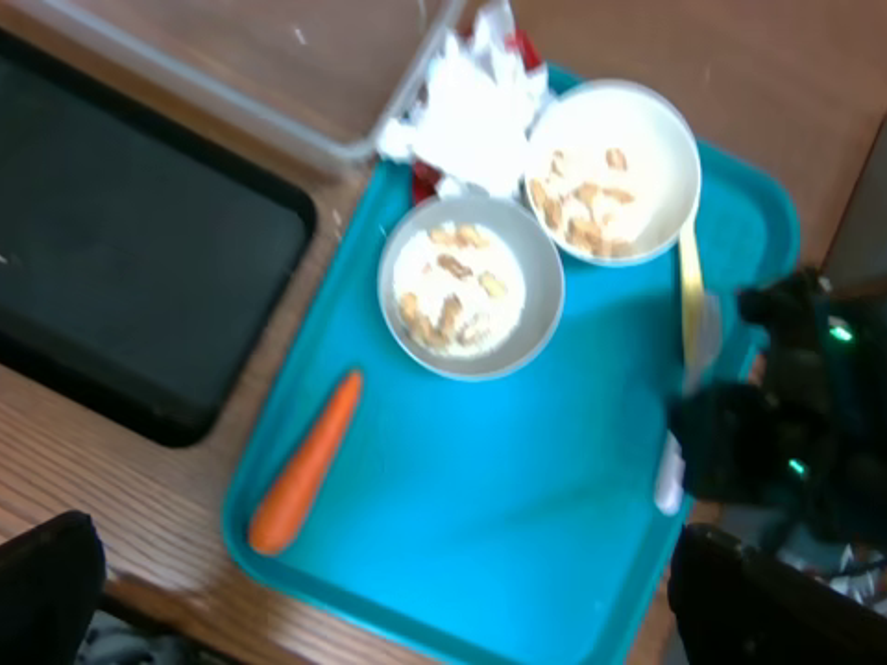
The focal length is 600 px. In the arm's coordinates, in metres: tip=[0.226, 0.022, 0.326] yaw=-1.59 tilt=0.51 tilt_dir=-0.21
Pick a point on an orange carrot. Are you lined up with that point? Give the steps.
Orange carrot: at (281, 514)
Spot straight below the gripper: (337, 402)
Offset right in the image: about -0.036 m
Offset up in the image: about -0.073 m
Image right, in the arm's axes = (cos(yaw), sin(yaw)) = (cos(-1.59), sin(-1.59)) = (-0.019, -1.000)
Image up, in the arm's axes = (-sin(yaw), cos(yaw)) = (1.000, -0.019)
Move = offset right * image right + offset up * image up = -0.036 * (-0.019, -1.000) + (-0.073) * (1.000, -0.019) = (-0.072, 0.037) m
Target = tip + move = (0.226, 0.022) + (-0.072, 0.037) = (0.154, 0.059) m
Length of the move = sqrt((-0.072)^2 + 0.037^2) = 0.081 m
Lined up (within 0.02 m)? 0.081 >= 0.02, so no
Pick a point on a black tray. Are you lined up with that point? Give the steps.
Black tray: at (50, 224)
Spot straight below the gripper: (337, 402)
Offset right in the image: about -0.198 m
Offset up in the image: about 0.120 m
Image right, in the arm's axes = (cos(yaw), sin(yaw)) = (cos(-1.59), sin(-1.59)) = (-0.019, -1.000)
Image up, in the arm's axes = (-sin(yaw), cos(yaw)) = (1.000, -0.019)
Move = offset right * image right + offset up * image up = -0.198 * (-0.019, -1.000) + 0.120 * (1.000, -0.019) = (0.124, 0.196) m
Target = tip + move = (0.226, 0.022) + (0.124, 0.196) = (0.350, 0.218) m
Length of the move = sqrt(0.124^2 + 0.196^2) = 0.232 m
Lined up (within 0.02 m)? 0.232 >= 0.02, so no
